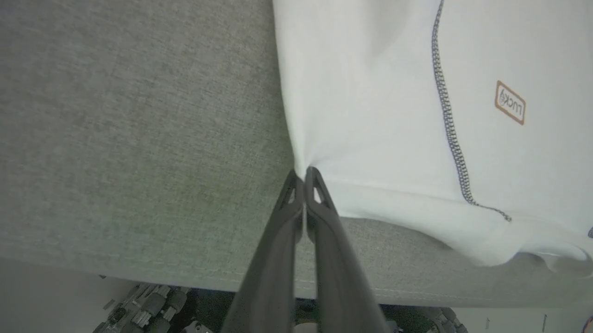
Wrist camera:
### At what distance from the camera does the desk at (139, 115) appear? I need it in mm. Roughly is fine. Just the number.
93

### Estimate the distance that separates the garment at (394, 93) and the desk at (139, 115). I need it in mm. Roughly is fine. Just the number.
133

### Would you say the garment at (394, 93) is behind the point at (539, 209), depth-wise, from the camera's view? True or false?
False

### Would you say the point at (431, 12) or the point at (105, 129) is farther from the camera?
point at (431, 12)

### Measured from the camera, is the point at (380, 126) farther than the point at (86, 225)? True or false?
True

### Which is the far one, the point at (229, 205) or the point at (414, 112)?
point at (414, 112)

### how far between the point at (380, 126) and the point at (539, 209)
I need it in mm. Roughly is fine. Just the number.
204

